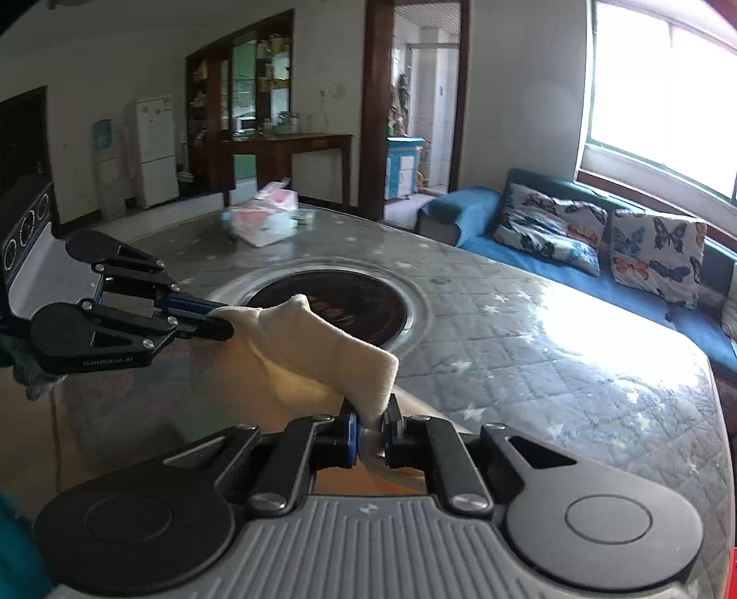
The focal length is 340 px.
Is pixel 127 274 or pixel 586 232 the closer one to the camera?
pixel 127 274

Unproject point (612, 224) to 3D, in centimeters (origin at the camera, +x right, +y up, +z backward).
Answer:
(133.9, 52.7, -148.8)

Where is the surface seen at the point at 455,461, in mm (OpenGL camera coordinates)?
(19, -33, -72)

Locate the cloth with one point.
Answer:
(313, 350)

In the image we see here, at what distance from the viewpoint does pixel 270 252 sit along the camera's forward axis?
62.7 centimetres

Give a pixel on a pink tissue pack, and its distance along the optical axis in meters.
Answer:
(265, 219), 0.626 meters

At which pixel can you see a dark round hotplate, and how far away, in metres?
[341,304], 0.482 metres

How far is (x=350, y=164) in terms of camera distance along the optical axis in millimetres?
2656

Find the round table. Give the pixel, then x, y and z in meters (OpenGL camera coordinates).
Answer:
(530, 350), at (0.202, -0.040, -0.400)

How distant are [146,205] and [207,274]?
408.5 cm

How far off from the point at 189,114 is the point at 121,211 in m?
1.654

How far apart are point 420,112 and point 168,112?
3297 millimetres

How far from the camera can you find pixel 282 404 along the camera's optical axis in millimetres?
170

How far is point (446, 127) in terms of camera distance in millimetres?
4126

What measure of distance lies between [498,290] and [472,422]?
297mm

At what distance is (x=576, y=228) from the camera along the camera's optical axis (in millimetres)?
1591

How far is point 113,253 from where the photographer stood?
0.210 m

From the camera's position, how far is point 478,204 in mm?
1584

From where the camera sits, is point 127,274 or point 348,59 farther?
point 348,59

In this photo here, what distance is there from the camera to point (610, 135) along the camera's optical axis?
1887mm

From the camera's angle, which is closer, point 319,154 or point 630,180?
point 630,180
